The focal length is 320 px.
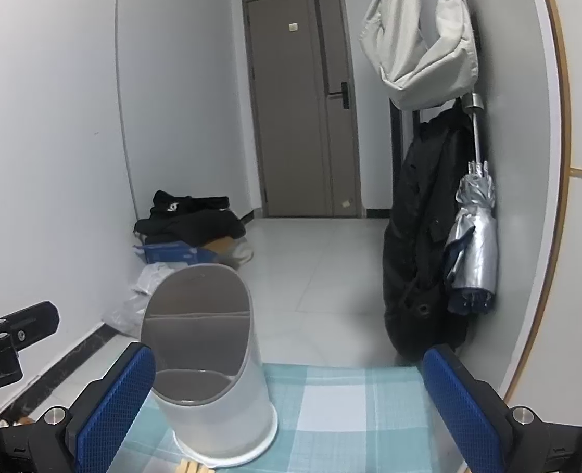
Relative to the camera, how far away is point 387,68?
44.3 cm

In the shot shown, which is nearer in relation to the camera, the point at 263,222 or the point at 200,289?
the point at 200,289

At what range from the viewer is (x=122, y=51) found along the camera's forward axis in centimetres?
119.2

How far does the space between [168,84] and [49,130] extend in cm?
86.8

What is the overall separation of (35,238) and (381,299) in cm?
140.6

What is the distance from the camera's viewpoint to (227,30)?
2192mm

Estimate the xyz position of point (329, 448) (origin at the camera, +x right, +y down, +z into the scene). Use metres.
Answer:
(0.039, 0.214, 0.272)

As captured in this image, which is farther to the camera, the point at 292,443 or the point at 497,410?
the point at 292,443

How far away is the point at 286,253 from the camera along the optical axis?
6.460ft

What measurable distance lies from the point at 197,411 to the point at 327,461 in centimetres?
14.2

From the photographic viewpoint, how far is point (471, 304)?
411 millimetres

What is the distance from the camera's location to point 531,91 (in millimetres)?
258

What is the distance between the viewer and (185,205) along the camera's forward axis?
1443mm

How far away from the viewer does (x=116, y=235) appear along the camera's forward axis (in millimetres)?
1269

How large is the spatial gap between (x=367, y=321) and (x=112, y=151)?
1301 mm

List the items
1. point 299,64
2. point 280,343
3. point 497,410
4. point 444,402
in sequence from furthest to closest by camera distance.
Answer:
point 299,64, point 280,343, point 444,402, point 497,410

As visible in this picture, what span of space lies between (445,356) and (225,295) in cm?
23.6

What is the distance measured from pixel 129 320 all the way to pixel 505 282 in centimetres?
125.4

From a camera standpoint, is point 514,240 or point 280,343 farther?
point 280,343

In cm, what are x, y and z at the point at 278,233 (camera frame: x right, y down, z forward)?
(-8.9, -1.9, 234.0)

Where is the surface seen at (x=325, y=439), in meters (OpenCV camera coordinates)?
(0.036, 0.211, 0.286)

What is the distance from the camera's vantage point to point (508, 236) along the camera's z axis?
0.37 metres

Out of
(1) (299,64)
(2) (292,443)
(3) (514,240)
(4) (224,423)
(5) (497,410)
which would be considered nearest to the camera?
(5) (497,410)
